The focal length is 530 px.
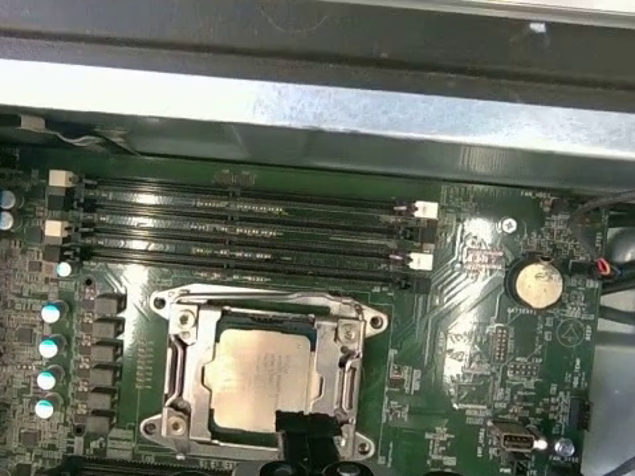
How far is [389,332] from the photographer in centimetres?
23.5

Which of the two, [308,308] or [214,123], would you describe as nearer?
[214,123]

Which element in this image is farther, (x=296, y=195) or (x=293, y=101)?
(x=296, y=195)

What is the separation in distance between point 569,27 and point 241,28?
0.158ft

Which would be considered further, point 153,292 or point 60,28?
point 153,292

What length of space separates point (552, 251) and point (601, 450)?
0.333 feet

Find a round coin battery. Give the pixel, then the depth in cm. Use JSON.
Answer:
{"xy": [534, 283], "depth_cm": 23.2}

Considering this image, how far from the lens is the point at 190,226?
22.5 cm

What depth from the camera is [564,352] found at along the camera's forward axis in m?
0.240

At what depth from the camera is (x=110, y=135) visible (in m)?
0.199

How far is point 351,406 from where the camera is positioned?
0.228 metres

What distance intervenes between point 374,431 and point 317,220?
0.097 meters

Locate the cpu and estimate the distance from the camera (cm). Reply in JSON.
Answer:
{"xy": [261, 375], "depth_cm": 22.3}

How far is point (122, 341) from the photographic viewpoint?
0.226 metres

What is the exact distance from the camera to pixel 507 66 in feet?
0.259

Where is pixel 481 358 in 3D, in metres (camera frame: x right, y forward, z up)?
(0.072, 0.238, -0.053)

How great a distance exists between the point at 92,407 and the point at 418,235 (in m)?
0.157

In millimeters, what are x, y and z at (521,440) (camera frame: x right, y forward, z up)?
(86, 228, -86)

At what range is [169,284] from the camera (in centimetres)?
22.7

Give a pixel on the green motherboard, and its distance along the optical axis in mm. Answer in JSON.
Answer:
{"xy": [467, 333], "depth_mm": 237}
